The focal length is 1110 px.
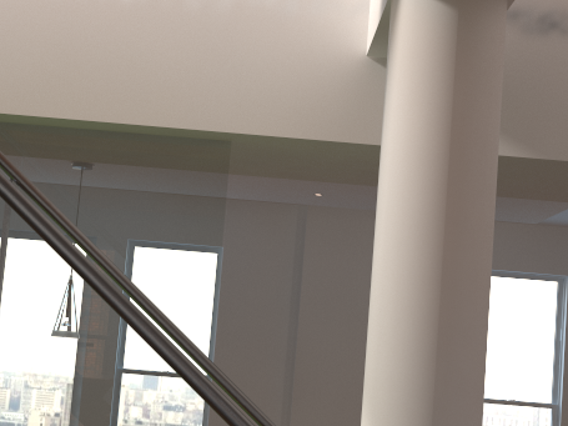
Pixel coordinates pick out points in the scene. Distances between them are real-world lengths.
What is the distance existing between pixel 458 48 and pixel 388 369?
0.88 m

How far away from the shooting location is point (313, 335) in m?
8.31

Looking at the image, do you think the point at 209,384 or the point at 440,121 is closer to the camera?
the point at 209,384

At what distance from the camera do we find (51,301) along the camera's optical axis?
12.6ft

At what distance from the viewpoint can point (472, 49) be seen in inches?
119

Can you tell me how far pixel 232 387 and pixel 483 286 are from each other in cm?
90

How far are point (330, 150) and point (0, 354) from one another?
4.46ft

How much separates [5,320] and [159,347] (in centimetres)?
236

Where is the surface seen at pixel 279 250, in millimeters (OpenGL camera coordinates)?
(-39, -289, -8518)

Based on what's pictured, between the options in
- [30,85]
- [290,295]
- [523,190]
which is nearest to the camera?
[30,85]

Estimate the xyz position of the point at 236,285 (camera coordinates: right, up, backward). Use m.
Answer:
(-0.36, -0.56, -8.47)

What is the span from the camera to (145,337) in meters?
1.62

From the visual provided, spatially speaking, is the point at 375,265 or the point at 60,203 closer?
the point at 375,265

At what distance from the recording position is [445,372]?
2.90 meters

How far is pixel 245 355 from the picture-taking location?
8.41m

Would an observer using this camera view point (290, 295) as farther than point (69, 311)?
Yes

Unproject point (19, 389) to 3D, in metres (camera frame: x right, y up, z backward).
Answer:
(-0.92, -0.61, -3.81)

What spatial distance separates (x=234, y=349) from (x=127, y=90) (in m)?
4.83

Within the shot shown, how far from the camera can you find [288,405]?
8.37 meters

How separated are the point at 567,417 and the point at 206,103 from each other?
5553 mm

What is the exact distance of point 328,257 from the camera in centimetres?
839

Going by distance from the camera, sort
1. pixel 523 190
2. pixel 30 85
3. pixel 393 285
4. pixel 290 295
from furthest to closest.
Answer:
1. pixel 290 295
2. pixel 523 190
3. pixel 30 85
4. pixel 393 285

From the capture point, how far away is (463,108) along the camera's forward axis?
2993mm
